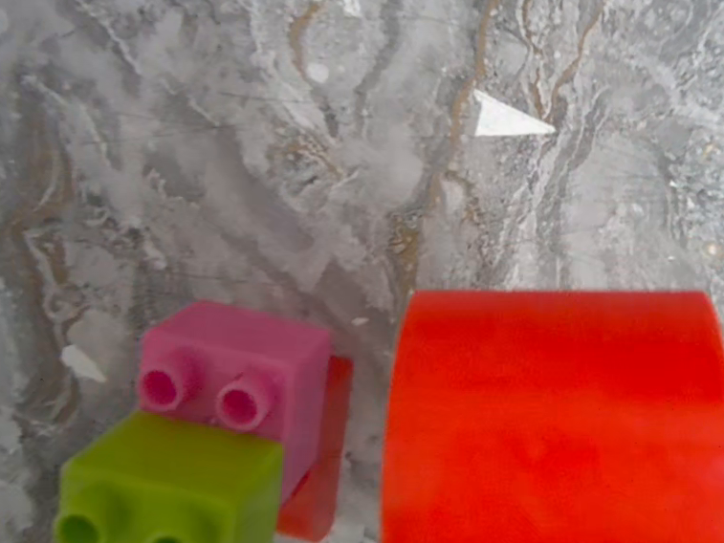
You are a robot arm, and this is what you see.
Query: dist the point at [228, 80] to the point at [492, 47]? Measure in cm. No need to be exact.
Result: About 6 cm
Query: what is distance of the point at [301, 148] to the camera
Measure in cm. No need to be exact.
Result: About 17 cm
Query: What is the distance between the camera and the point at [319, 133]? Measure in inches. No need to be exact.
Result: About 6 in
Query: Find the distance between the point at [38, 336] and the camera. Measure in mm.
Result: About 206 mm
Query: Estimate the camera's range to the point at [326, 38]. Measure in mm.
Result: About 156 mm
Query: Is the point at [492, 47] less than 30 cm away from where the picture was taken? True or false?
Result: True
